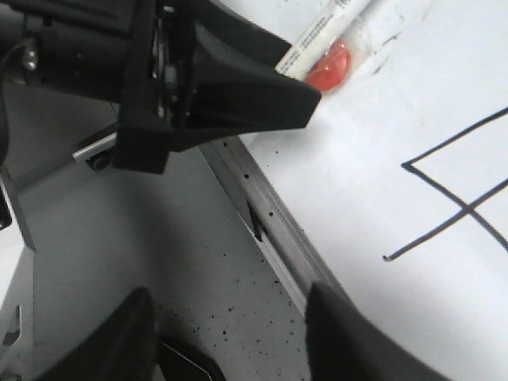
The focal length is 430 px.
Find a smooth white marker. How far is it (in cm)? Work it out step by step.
Position in the image: (337, 15)
Edges: (311, 25), (332, 43)
Apparent span = sqrt((332 - 311)^2 + (43 - 25)^2) = 28 px
Real span ≈ 1.6 cm
Distance from the camera = focal length * real span / apparent span = 430 * 1.6 / 28 = 24.6 cm
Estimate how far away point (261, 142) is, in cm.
28.4
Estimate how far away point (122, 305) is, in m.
0.097
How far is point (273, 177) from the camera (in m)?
0.278
